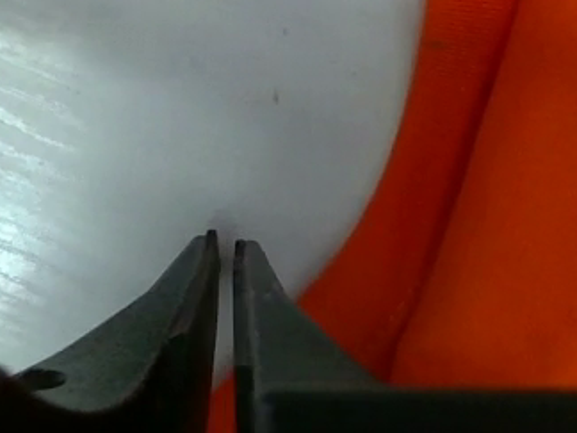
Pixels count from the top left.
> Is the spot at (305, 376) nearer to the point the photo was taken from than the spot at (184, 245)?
Yes.
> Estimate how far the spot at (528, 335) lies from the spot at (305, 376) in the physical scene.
8.1 centimetres.
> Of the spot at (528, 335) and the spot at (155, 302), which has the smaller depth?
The spot at (155, 302).
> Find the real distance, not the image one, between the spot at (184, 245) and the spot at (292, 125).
3.5 centimetres.
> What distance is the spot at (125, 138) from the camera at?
14.2 centimetres.
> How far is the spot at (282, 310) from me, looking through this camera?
10.3 centimetres.
